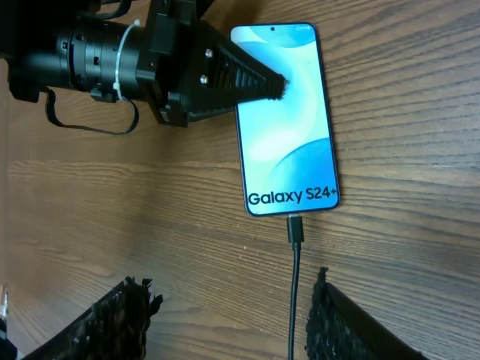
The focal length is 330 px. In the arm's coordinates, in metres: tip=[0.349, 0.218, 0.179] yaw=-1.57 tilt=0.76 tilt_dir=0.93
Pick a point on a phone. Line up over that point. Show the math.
Phone: pixel (288, 161)
Where the gripper would land: (385, 225)
Error right in the picture ≈ -0.066 m
Error up in the picture ≈ 0.048 m
Picture right, in the arm's axes = (cos(yaw), sin(yaw)) = (cos(-1.57), sin(-1.57)) = (0.001, -1.000)
Picture up, in the arm's axes = (-sin(yaw), cos(yaw)) = (1.000, 0.001)
Move = error right · picture right + error up · picture up = -0.066 · (0.001, -1.000) + 0.048 · (1.000, 0.001) = (0.048, 0.066) m
New position = tip + move = (0.349, 0.218) + (0.048, 0.066) = (0.397, 0.284) m
Length of the move = √(0.048² + 0.066²) = 0.082 m
Lined up before moving (within 0.02 m)? 0.082 ≥ 0.02, so no
